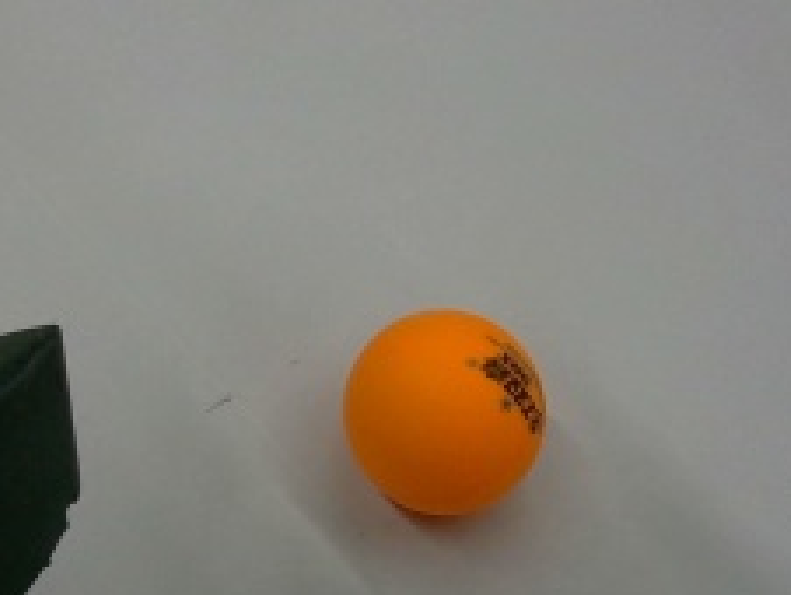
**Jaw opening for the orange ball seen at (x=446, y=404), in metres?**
The orange ball seen at (x=446, y=404) is approximately 0.037 m in width.

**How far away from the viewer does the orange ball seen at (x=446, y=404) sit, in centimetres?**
The distance between the lens and the orange ball seen at (x=446, y=404) is 13.4 cm.

